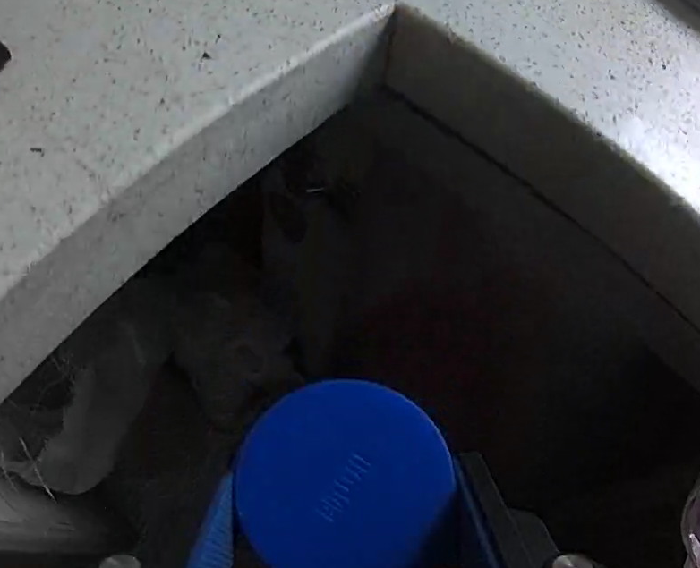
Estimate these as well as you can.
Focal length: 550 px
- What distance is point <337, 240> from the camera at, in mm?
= 443
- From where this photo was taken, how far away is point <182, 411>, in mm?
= 723
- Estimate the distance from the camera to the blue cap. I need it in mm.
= 99
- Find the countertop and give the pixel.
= <154, 16>
